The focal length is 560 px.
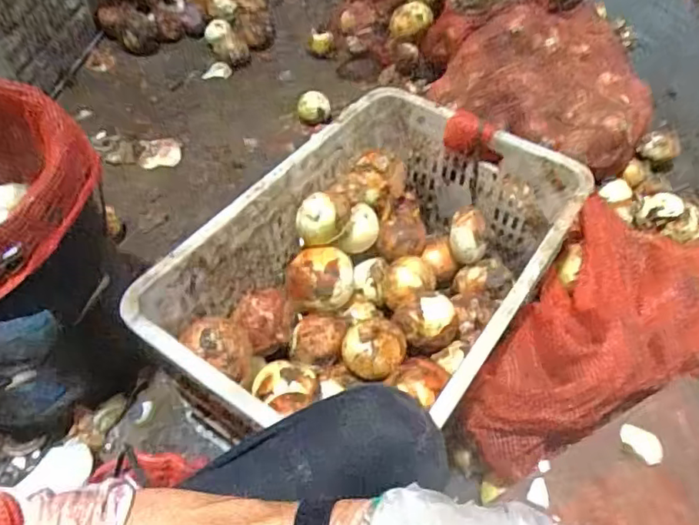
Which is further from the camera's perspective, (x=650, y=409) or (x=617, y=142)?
(x=617, y=142)

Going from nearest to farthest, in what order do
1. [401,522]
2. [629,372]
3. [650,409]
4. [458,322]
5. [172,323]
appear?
[401,522]
[650,409]
[629,372]
[172,323]
[458,322]

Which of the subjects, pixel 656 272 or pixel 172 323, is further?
pixel 656 272

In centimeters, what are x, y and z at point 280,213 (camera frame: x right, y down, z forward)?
(-9.5, -6.7, 77.4)

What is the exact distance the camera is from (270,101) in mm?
1312

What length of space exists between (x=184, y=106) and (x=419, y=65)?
21.73 inches

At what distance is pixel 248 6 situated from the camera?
1.497 m

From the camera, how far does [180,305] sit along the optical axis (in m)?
0.682

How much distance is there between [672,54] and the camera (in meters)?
1.500

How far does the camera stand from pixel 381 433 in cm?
36.3

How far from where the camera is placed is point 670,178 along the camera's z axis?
1126mm

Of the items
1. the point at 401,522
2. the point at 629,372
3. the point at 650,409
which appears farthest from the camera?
the point at 629,372

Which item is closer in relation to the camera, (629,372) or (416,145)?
(629,372)

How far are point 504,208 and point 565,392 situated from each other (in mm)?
379

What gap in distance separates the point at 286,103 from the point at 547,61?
1.895ft

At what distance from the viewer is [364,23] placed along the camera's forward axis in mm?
1346

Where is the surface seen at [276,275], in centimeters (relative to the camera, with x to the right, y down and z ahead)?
(-10.8, 1.9, 83.7)

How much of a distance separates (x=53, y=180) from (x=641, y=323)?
2.461 ft

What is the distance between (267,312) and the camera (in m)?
0.755

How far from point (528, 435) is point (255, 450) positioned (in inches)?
14.40

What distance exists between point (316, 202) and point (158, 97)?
74.3 centimetres

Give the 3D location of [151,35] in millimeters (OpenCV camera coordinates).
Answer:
(-488, -562, 1410)

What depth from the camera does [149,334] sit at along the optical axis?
1.933ft
